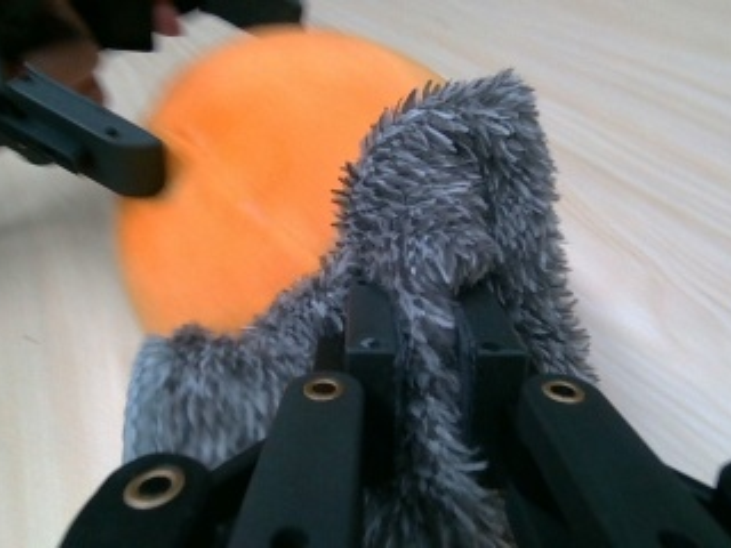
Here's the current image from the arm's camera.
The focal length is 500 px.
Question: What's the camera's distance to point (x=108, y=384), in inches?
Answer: 7.9 in.

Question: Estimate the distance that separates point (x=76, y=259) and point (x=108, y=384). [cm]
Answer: Straight line: 9.2 cm.

